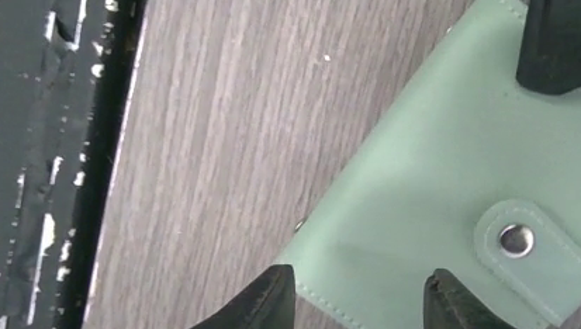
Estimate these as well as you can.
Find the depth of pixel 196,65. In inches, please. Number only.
7.7
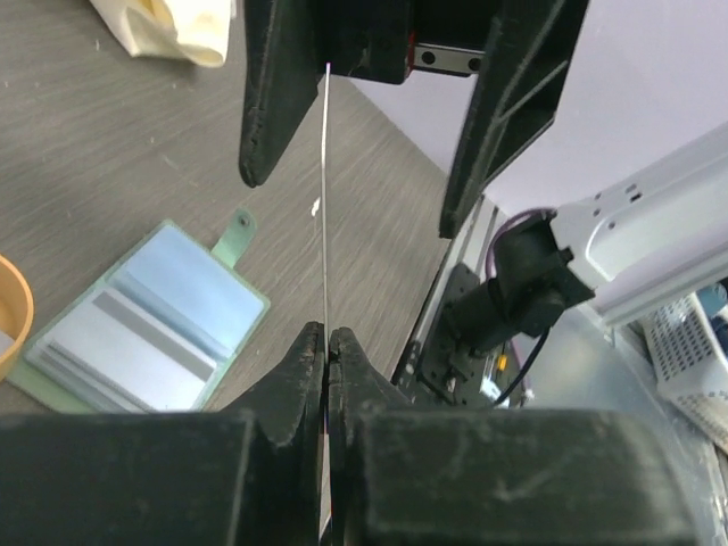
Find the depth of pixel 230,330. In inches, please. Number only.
13.4
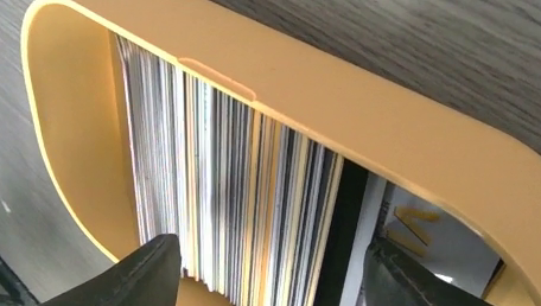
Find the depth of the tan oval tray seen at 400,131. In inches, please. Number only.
4.4
